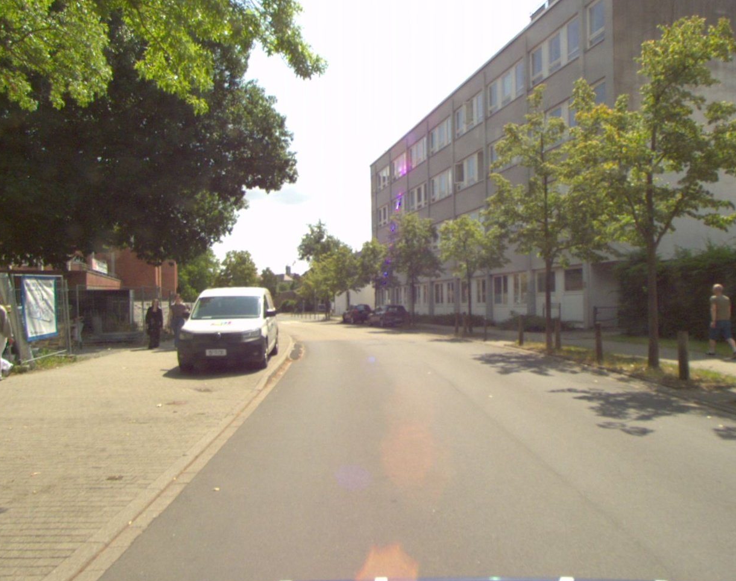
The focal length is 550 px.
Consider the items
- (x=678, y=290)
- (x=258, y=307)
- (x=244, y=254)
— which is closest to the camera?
(x=258, y=307)

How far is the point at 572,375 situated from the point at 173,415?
772 cm

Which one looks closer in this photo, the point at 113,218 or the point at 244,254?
the point at 113,218

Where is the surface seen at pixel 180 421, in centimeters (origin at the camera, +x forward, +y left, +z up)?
(767, 262, -184)

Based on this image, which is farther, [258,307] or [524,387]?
[258,307]

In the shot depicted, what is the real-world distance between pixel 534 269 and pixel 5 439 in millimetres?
25599

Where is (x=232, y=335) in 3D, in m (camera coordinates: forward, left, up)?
(11.14, 2.73, -0.91)

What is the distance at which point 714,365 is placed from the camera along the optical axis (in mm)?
11832

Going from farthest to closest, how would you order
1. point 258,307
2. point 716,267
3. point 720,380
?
point 716,267, point 258,307, point 720,380

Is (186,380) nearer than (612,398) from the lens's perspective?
No

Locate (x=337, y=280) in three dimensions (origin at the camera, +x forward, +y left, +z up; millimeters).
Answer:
(47290, 2623, 794)

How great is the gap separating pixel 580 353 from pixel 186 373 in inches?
393

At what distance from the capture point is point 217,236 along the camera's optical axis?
28.2 m

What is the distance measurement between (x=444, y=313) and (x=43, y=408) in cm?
2854

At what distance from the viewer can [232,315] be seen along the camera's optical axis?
44.2ft

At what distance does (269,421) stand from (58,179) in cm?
1861

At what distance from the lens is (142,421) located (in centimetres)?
775

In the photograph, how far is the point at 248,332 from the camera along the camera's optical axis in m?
11.3

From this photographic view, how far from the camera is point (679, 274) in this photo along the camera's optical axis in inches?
668

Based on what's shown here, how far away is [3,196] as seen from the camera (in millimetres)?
20304

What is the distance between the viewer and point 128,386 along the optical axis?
34.2 ft

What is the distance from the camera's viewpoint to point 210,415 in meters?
8.12

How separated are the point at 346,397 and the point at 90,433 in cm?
395
